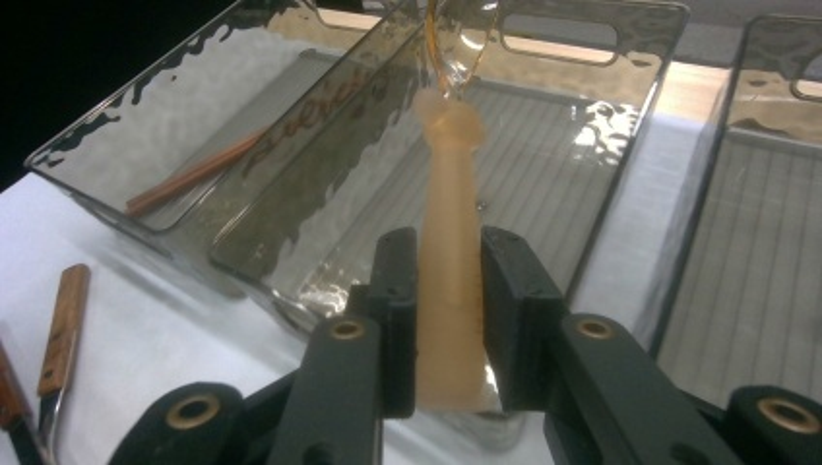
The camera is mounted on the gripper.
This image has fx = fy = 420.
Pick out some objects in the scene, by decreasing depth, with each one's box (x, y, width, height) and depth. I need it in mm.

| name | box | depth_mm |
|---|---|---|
| clear plastic bin | [27, 2, 390, 292] | 393 |
| brown wooden stick | [124, 130, 140, 87] | 333 |
| clear plastic bin | [211, 2, 475, 329] | 328 |
| brown wooden stick | [37, 264, 54, 133] | 285 |
| clear plastic bin | [659, 16, 163, 389] | 211 |

